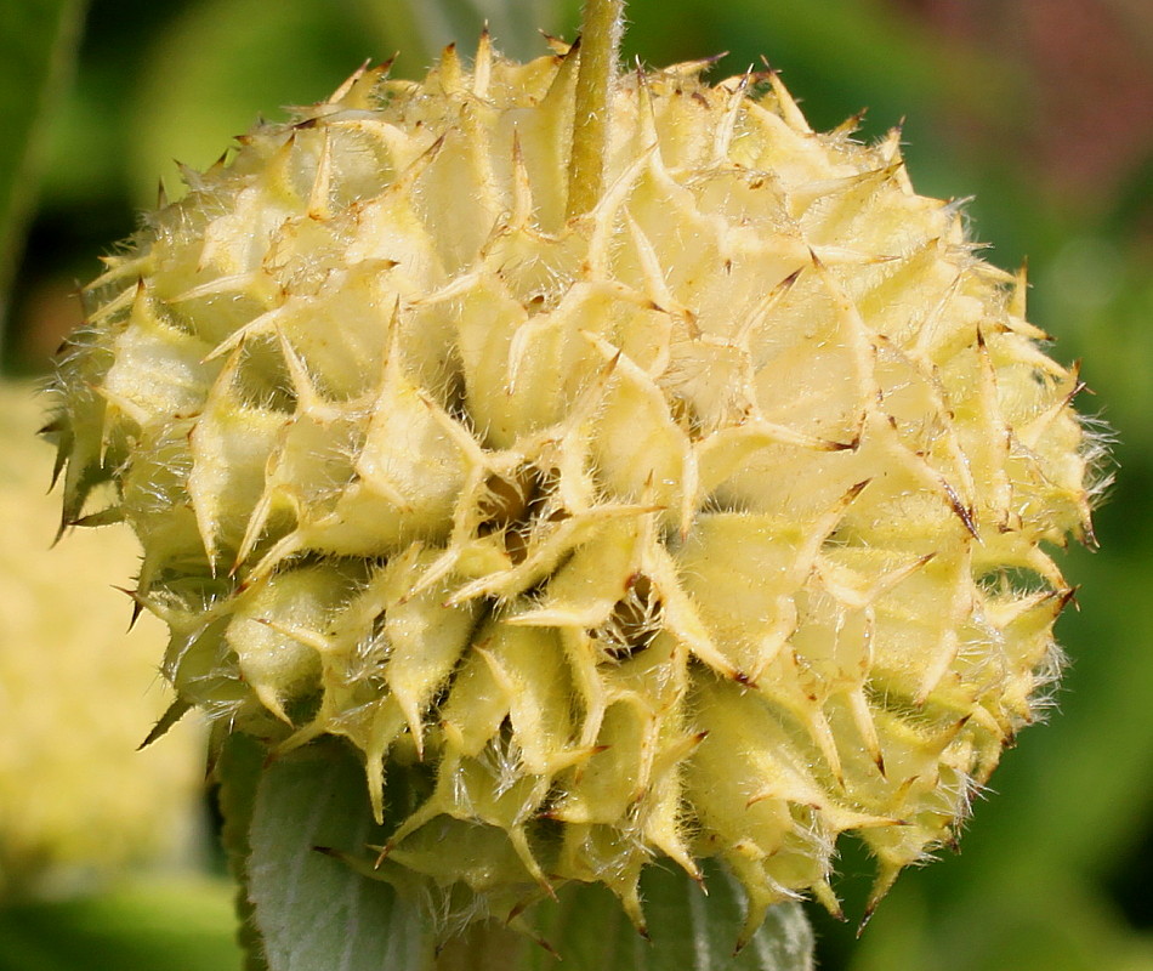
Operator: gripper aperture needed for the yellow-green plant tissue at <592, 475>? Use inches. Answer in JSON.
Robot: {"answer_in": 1.7}
